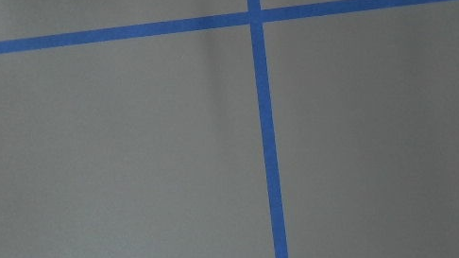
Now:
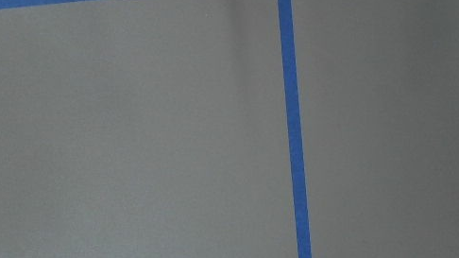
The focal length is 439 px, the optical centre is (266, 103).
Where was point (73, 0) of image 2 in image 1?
[53, 46]
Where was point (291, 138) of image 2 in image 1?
[268, 174]
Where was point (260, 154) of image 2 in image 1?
[239, 190]
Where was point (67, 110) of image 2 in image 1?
[50, 152]
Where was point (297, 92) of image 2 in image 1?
[273, 129]
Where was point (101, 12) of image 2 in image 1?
[81, 57]
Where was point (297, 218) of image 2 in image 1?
[277, 252]
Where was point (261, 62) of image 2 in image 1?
[237, 101]
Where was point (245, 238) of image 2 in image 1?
out of view
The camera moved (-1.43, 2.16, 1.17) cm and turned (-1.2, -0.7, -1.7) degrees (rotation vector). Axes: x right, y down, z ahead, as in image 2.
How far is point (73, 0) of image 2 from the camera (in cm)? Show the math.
Match in image 1: (53, 46)
Lens distortion: small
Corrected for the turn = (53, 46) rotated by (1.2, 0.7, 1.7) degrees = (61, 31)
Shift in y = 31 - 0 = 31 px
Pixels from centre = 31 - 103 = -72 px
Depth = (focal length × move down - pixels from centre × move ahead) / shift = (439 × 2.16 - (-72) × 1.17) / 31 = (948.24 - (-84.24)) / 31 = 1032.48 / 31 = 33.3 cm
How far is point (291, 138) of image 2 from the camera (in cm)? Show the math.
Match in image 1: (268, 174)
Lens distortion: small
Corrected for the turn = (268, 174) rotated by (1.2, 0.7, 1.7) degrees = (271, 165)
Shift in y = 165 - 138 = 27 px
Pixels from centre = 165 - 103 = 62 px
Depth = (focal length × move down - pixels from centre × move ahead) / shift = (439 × 2.16 - 62 × 1.17) / 27 = (948.24 - 72.54) / 27 = 875.7 / 27 = 32.4 cm
